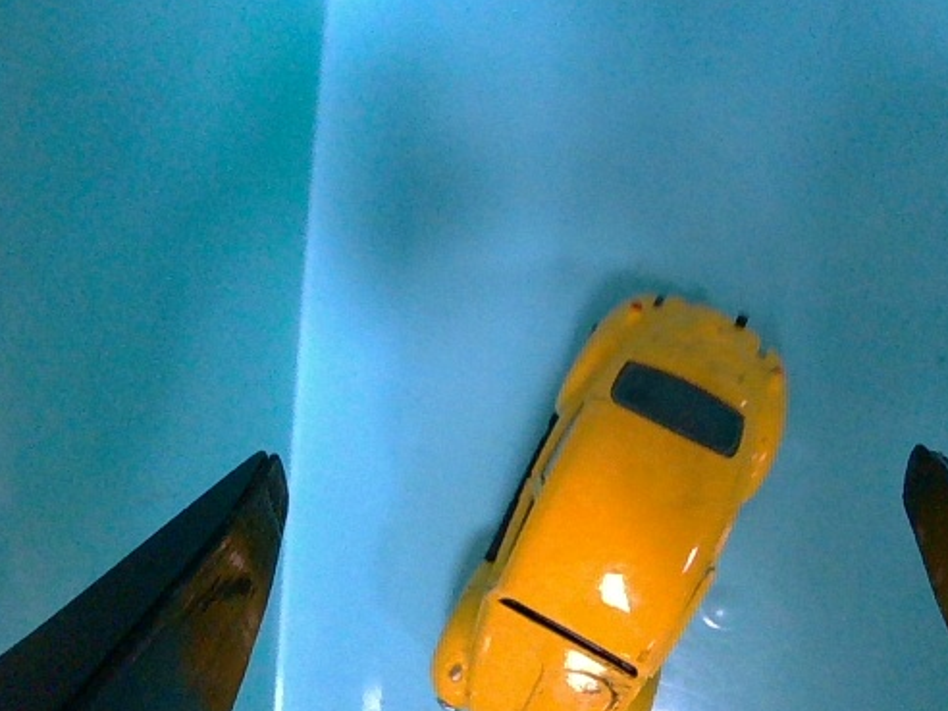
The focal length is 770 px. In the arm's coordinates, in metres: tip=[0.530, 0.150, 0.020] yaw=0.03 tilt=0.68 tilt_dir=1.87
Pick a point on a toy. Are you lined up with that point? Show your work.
Toy: at (584, 592)
Spot straight below the gripper: (605, 439)
Gap right in the image ≈ -0.003 m
Gap up in the image ≈ -0.028 m
Image right, in the arm's axes = (cos(yaw), sin(yaw)) = (cos(0.03), sin(0.03)) = (1.000, 0.030)
Image up, in the arm's axes = (-sin(yaw), cos(yaw)) = (-0.030, 1.000)
Move = gap right × image right + gap up × image up = -0.003 × (1.000, 0.030) + (-0.028) × (-0.030, 1.000) = (-0.002, -0.028) m
Goal = tip + move = (0.530, 0.150) + (-0.002, -0.028) = (0.528, 0.122) m
Length of the move = √((-0.002)² + (-0.028)²) = 0.028 m
Lined up (within 0.02 m)? 0.028 ≥ 0.02, so no
